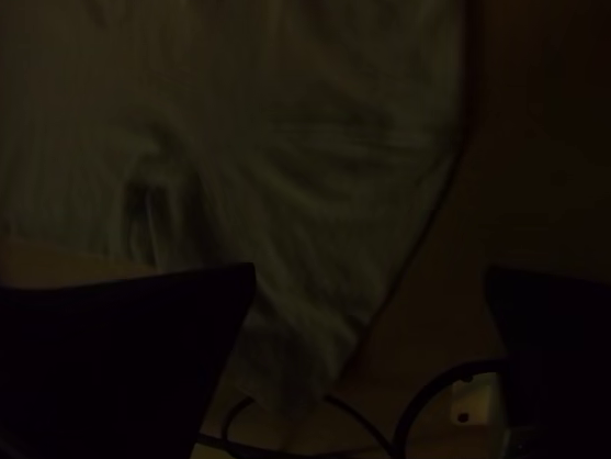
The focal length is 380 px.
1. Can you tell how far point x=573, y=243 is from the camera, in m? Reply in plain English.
Point x=573, y=243 lies at roughly 0.159 meters from the camera.
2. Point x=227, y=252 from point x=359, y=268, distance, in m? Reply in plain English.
The straight-line distance between point x=227, y=252 and point x=359, y=268 is 0.079 meters.
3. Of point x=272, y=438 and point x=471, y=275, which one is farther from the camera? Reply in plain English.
In terms of distance to the camera, between point x=471, y=275 and point x=272, y=438 the larger belongs to point x=272, y=438.
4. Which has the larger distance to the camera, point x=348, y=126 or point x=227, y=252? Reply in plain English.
Out of point x=348, y=126 and point x=227, y=252, the one further from the camera is point x=227, y=252.
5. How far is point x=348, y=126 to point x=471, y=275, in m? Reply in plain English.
The segment joining point x=348, y=126 and point x=471, y=275 has a length of 0.099 meters.
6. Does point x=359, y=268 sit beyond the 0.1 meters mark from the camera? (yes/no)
yes
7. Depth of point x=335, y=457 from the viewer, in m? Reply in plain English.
The distance from the camera to point x=335, y=457 is 0.268 meters.
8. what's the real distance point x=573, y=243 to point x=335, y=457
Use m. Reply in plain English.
The actual distance between point x=573, y=243 and point x=335, y=457 is close to 0.239 meters.
